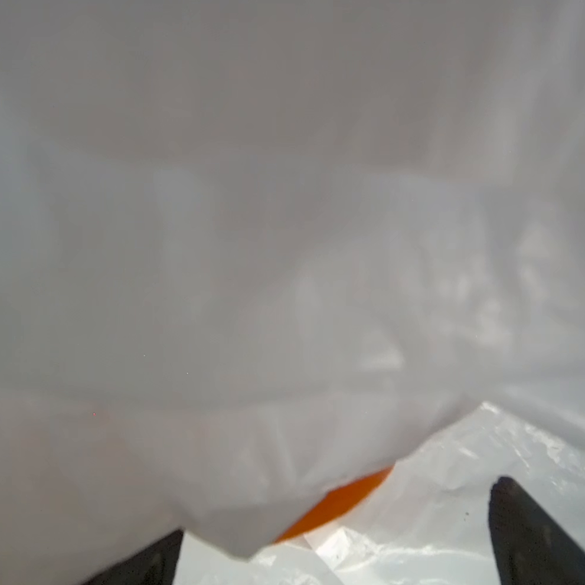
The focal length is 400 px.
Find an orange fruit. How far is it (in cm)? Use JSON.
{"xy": [324, 513], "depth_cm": 16.0}
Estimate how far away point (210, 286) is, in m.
0.175
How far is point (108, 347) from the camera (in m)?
0.168
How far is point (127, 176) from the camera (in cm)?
18.2
